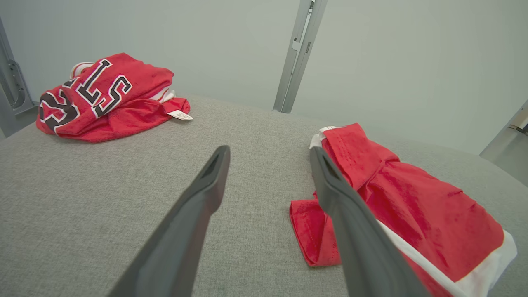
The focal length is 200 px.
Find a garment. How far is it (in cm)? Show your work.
Location: (114, 101)
Edges: (99, 60), (118, 137)
Apparent size = sqrt((118 - 99)**2 + (137 - 60)**2) = 79 px
Real size ~ 11.0 cm
Distance = focal length * real size / apparent size = 200 * 11.0 / 79 = 27.8 cm
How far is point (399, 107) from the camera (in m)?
0.781
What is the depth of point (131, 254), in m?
0.165
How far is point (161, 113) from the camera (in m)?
0.319
